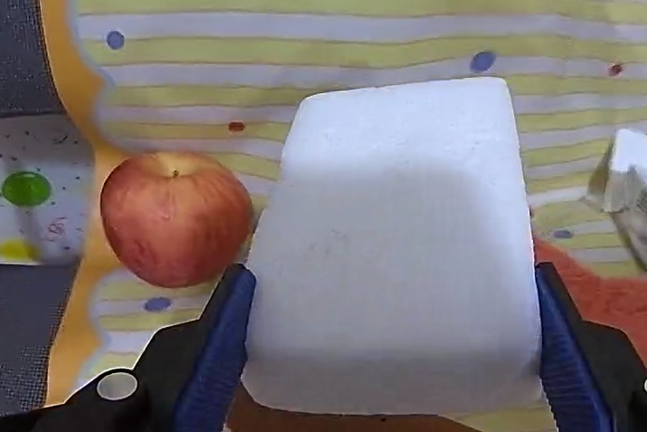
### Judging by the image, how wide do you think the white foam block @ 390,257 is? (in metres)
around 0.063 metres

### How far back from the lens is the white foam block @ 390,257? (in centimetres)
around 11.7 centimetres

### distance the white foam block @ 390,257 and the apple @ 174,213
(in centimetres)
around 17.6 centimetres

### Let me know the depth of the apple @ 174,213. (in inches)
around 10.1 inches

